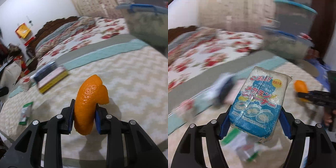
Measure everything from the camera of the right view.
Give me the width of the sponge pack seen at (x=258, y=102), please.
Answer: Maybe 2.4 in.
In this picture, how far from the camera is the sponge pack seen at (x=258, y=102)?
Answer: Somewhere near 3.8 in.
